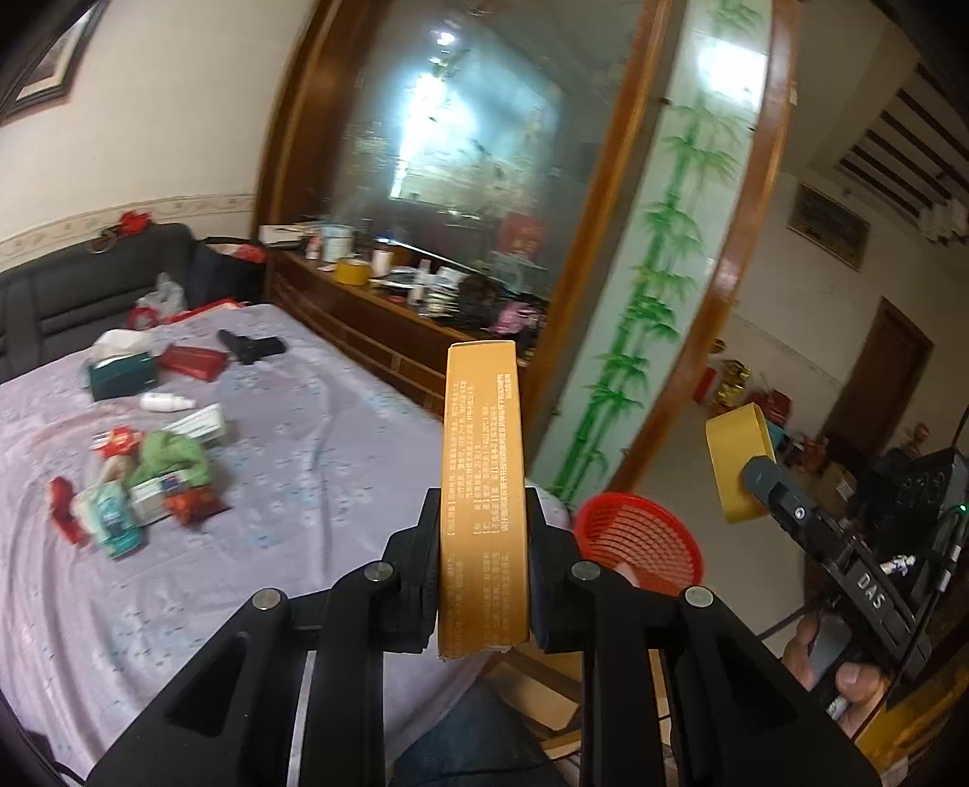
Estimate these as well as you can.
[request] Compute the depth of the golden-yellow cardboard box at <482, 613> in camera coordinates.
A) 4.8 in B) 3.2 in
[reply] B
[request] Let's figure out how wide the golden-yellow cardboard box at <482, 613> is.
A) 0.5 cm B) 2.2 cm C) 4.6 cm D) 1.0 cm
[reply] B
